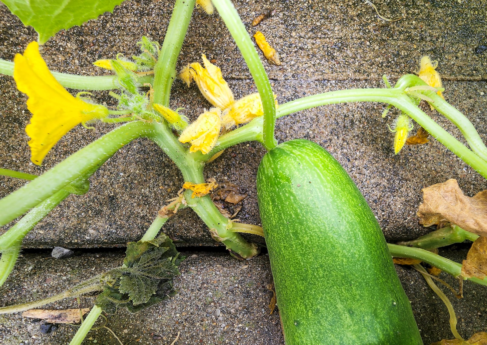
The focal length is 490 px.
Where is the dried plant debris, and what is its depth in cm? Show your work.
Pixel: (141, 276)
Edge pixels: (104, 311), (174, 246)
Apparent size = sqrt((174 - 104)^2 + (311 - 246)^2) = 96 px
Actual size ≈ 3.5 cm
Distance from the camera = focal length * actual size / apparent size = 490 * 3.5 / 96 = 17.9 cm
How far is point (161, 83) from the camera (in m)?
0.17
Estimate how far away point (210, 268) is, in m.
0.20
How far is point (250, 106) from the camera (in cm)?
16.8
